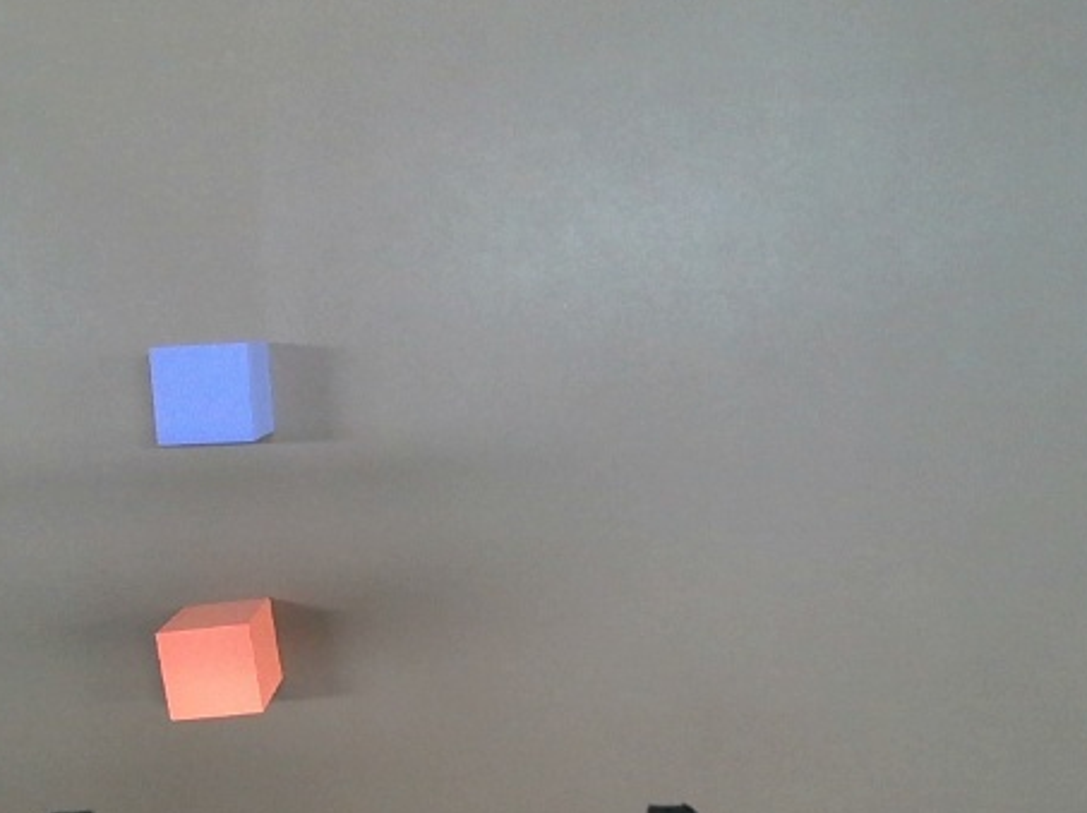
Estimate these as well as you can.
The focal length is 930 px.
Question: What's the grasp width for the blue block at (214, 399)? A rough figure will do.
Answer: approx. 7 cm

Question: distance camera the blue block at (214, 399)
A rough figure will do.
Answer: approx. 56 cm

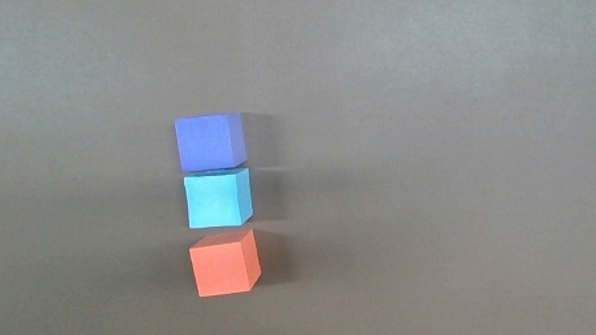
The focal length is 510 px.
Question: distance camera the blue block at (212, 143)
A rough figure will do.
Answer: approx. 57 cm

